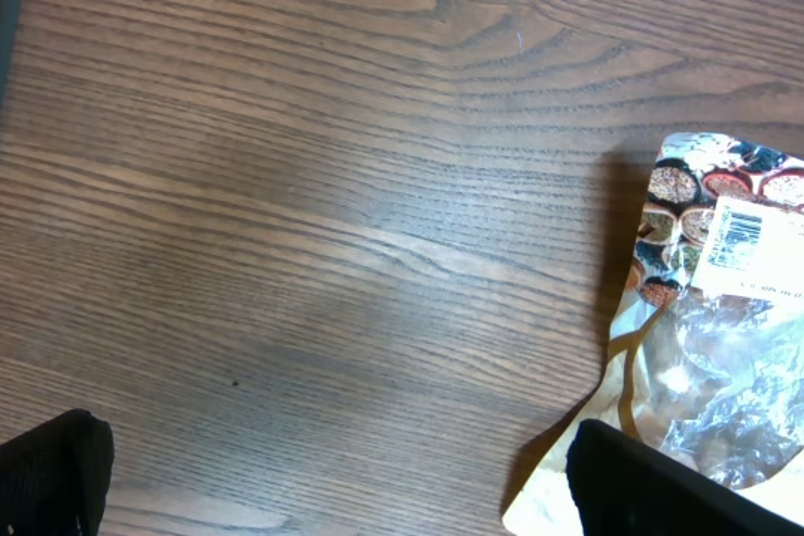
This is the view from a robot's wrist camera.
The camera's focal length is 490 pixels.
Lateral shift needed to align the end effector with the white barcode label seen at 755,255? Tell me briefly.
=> Something like 0.183 m right.
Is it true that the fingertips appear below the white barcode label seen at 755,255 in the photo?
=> Yes.
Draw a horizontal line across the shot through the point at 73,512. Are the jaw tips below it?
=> No.
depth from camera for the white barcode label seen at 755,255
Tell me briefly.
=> It's 0.207 m away.
